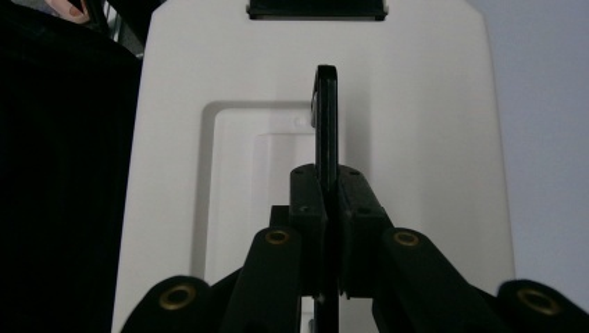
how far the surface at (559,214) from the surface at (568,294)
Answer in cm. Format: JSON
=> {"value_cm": 6.8}
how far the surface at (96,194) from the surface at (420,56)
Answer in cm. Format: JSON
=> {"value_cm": 34.0}
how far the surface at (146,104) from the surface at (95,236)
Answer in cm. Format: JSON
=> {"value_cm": 23.3}
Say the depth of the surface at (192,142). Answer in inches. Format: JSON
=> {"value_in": 6.3}
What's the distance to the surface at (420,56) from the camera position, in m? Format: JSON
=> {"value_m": 0.163}
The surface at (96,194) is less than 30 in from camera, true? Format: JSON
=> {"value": true}
